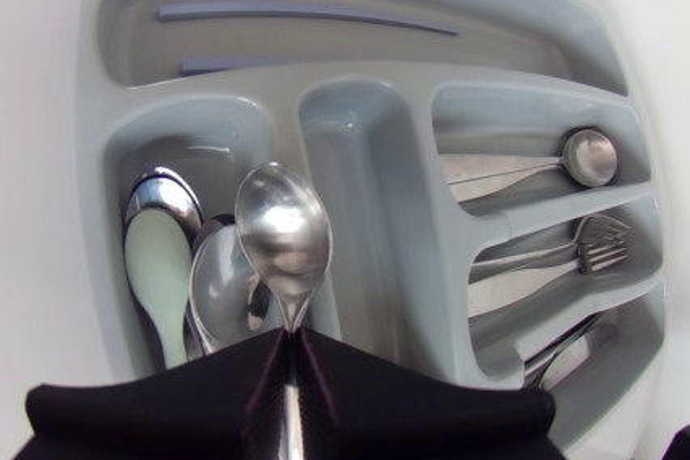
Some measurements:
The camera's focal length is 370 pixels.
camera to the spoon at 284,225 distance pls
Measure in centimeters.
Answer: 10 cm
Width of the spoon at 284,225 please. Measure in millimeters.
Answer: 25 mm
